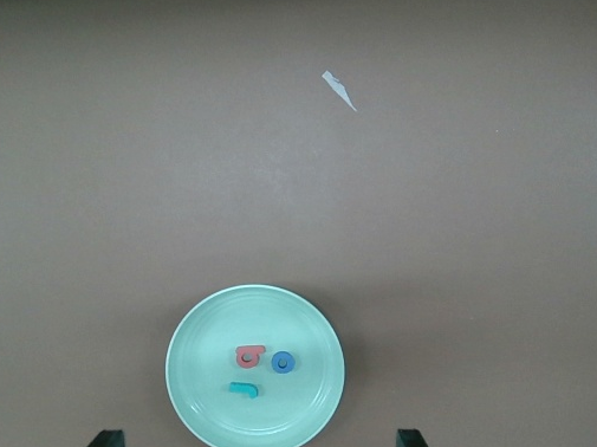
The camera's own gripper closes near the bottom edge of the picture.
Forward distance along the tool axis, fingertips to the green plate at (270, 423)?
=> It's 13.9 inches.
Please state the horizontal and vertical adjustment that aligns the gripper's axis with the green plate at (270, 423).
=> Go 0.6 inches left and 6.0 inches down.
